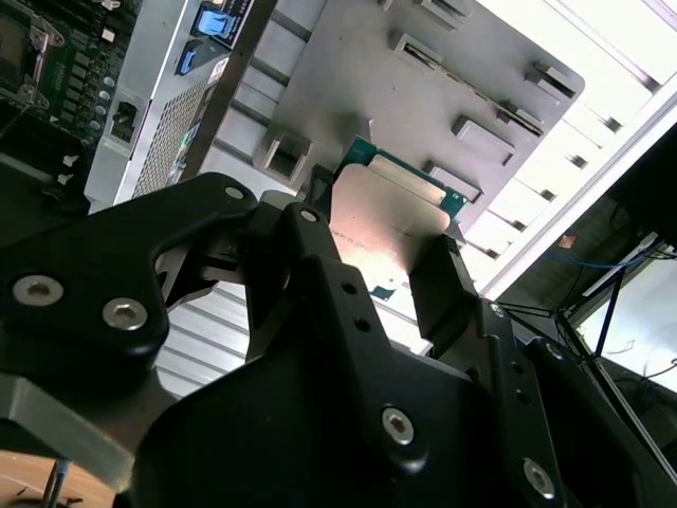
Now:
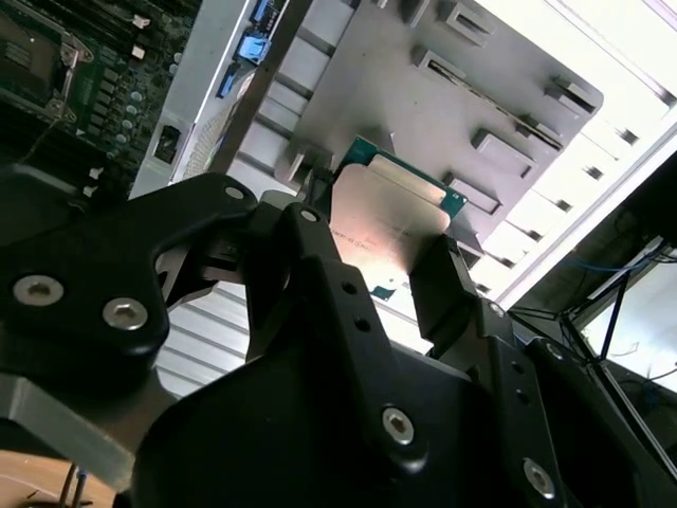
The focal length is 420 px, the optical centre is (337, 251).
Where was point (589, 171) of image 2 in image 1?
[573, 160]
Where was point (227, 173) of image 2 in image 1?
[209, 163]
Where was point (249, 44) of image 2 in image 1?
[208, 19]
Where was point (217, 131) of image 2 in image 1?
[187, 115]
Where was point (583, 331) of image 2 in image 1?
[578, 329]
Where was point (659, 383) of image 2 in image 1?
[656, 381]
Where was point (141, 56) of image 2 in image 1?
[111, 39]
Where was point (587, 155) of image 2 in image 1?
[570, 142]
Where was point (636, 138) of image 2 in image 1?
[619, 125]
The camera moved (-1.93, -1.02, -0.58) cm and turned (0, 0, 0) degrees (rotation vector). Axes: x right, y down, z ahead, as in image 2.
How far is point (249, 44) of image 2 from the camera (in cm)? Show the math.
Match in image 1: (208, 19)
Lens distortion: small
Corrected for the turn = (208, 19) rotated by (0, 0, 0) degrees = (208, 19)
Disparity in x = 208 - 249 = -41 px
Pixels from centre = 208 - 337 = -129 px
Depth = (focal length · move right - pixels from centre · move ahead) / disparity = (420 · (-1.93) - (-129) · (-0.58)) / (-41) = (-810.6 - 74.82) / (-41) = -885.42 / (-41) = 21.6 cm
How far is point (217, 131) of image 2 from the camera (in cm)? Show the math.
Match in image 1: (187, 115)
Lens distortion: small
Corrected for the turn = (187, 115) rotated by (0, 0, 0) degrees = (187, 115)
Disparity in x = 187 - 217 = -30 px
Pixels from centre = 187 - 337 = -150 px
Depth = (focal length · move right - pixels from centre · move ahead) / disparity = (420 · (-1.93) - (-150) · (-0.58)) / (-30) = (-810.6 - 87) / (-30) = -897.6 / (-30) = 29.9 cm
